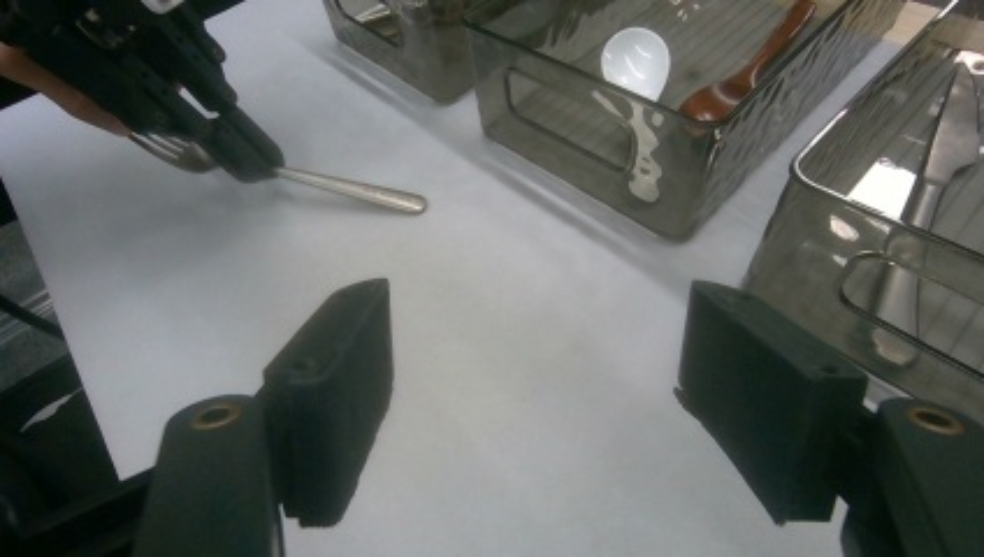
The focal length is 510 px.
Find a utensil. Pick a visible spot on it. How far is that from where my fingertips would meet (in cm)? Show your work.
Where the fingertips would meet: pixel (531, 317), depth: about 11.2 cm
Utensil: pixel (637, 52), depth: about 32.3 cm
Ahead = object depth - fingertip depth = 32.3 - 11.2 = 21.1 cm
Right of the fingertips: about 8.5 cm
Down from the fingertips: about -15.5 cm
Straight-line distance = sqrt(ahead^2 + right^2 + down^2) = sqrt(21.1^2 + 8.5^2 + (-15.5)^2) = 27.5 cm
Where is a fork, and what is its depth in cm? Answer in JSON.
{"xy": [179, 152], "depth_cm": 28.2}
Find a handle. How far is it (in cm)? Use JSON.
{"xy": [398, 200], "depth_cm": 29.4}
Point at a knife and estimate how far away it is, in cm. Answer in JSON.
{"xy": [954, 147], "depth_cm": 27.0}
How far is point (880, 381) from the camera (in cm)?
20.5
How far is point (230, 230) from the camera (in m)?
0.31
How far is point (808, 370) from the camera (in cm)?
6.9
